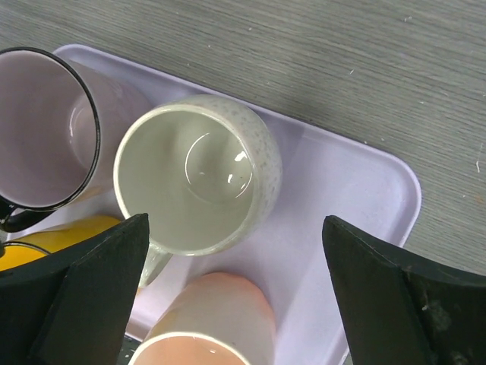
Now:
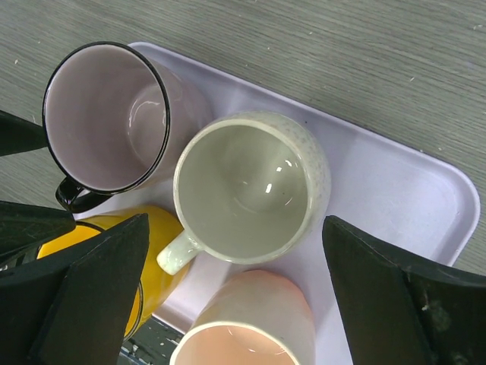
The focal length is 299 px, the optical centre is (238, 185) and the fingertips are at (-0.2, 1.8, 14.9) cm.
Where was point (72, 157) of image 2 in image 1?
[3, 174]
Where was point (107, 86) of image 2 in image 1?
[37, 94]
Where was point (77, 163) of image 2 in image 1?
[8, 179]
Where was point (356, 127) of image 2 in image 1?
[301, 122]
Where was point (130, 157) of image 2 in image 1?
[73, 168]
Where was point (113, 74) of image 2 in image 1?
[41, 81]
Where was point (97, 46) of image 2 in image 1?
[13, 52]
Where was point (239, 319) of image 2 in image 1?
[195, 328]
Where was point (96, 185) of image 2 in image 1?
[31, 202]
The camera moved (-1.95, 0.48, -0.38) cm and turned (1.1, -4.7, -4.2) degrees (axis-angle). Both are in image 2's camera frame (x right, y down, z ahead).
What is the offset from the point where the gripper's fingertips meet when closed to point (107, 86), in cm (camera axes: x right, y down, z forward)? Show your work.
In image 1: (37, 94)
Lens distortion: small
Without the rotation = (37, 94) rotated by (-1.1, 4.7, 4.2) degrees = (78, 92)
Parallax in x = 78 - 107 = -29 px
Pixels from centre = 78 - 238 = -160 px
Depth = (focal length · move right - pixels from centre · move ahead) / parallax = (299 · (-1.95) - (-160) · (-0.38)) / (-29) = (-583.05 - 60.8) / (-29) = -643.85 / (-29) = 22.2 cm
Right of the camera ≈ -9.9 cm
Down from the camera ≈ -7.5 cm
From the fingertips = (right, down, depth) - fingertips = (-9.9, -7.5, 22.2) - (-0.2, 1.8, 14.9) = (-9.7, -9.3, 7.3) cm
Would closing now pinch that exact spot? no
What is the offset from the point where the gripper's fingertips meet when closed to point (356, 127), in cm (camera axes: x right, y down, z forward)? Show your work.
In image 1: (301, 122)
Lens distortion: small
Without the rotation = (301, 122) rotated by (-1.1, 4.7, 4.2) degrees = (331, 132)
Parallax in x = 331 - 356 = -25 px
Pixels from centre = 331 - 238 = 93 px
Depth = (focal length · move right - pixels from centre · move ahead) / parallax = (299 · (-1.95) - 93 · (-0.38)) / (-25) = (-583.05 - (-35.34)) / (-25) = -547.71 / (-25) = 21.9 cm
Right of the camera = (x - centre x) · depth / focal length = (356 - 238) · 21.9 / 299 = 8.6 cm
Down from the camera = (y - centre y) · depth / focal length = (127 - 185) · 21.9 / 299 = -4.2 cm
From the fingertips = (right, down, depth) - fingertips = (8.6, -4.2, 21.9) - (-0.2, 1.8, 14.9) = (8.8, -6.0, 7.0) cm
Would closing now pinch that exact spot? no
